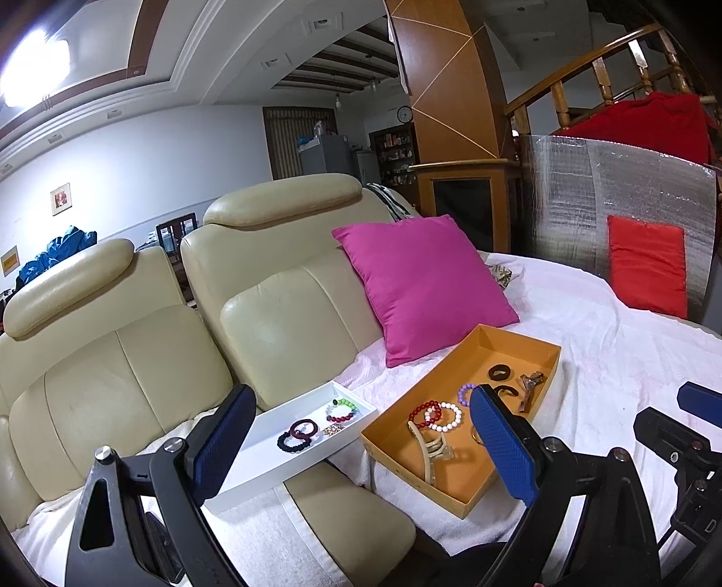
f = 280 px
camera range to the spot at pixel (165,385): 49.6 cm.
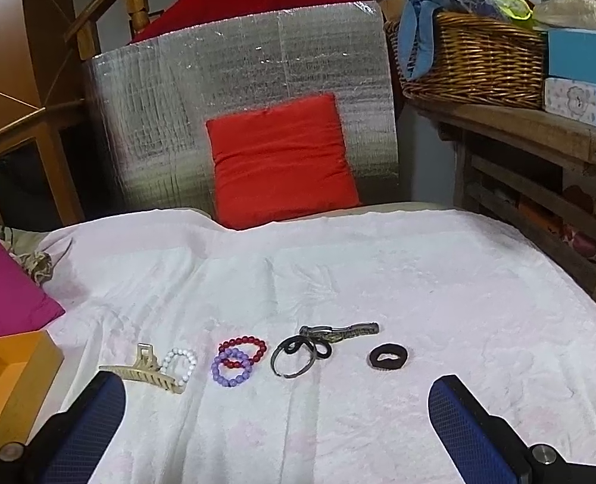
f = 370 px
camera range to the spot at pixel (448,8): 64.3 cm.
